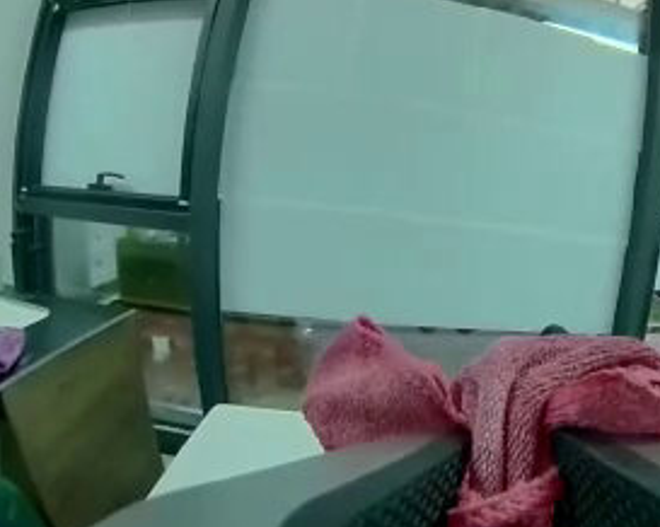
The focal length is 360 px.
Quick check: how far is the spot at pixel (218, 184) from the spot at pixel (431, 228) (cm)? -> 73 cm
Quick check: how far is the spot at pixel (226, 143) from the spot at pixel (288, 76) (cm)? -> 30 cm
Quick check: how far is the spot at pixel (315, 204) from the spot at pixel (187, 107) (cm)? -> 53 cm
The spot at pixel (187, 107) — depth (cm)? -> 122 cm
Distance of the spot at pixel (378, 139) from the lens (cm)? -> 117 cm
Is distance camera to the spot at pixel (218, 184) smaller than 300 cm? Answer yes or no. -> yes
Estimate how far from the lens the spot at pixel (226, 143) is. Report lengths in cm. -> 128 cm
